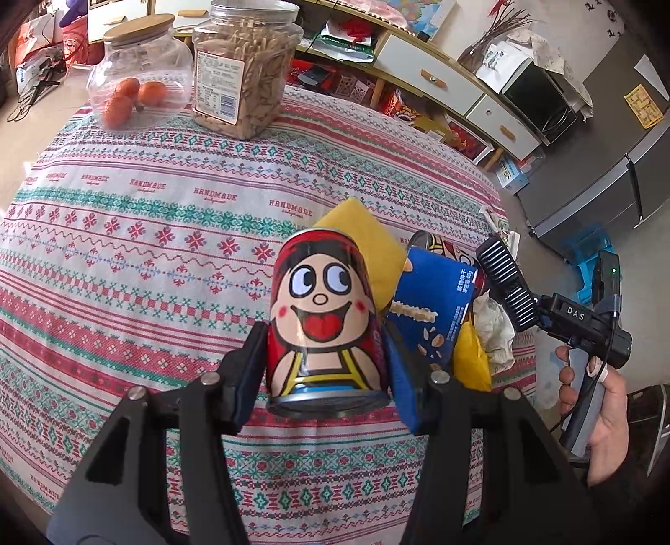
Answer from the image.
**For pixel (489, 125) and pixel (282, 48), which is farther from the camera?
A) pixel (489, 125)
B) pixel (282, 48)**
A

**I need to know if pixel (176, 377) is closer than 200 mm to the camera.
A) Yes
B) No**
A

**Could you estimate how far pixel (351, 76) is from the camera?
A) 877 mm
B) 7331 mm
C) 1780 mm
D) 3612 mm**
A

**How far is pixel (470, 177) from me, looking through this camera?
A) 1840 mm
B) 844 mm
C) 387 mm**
C

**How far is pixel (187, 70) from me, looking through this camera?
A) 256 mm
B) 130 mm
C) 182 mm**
A

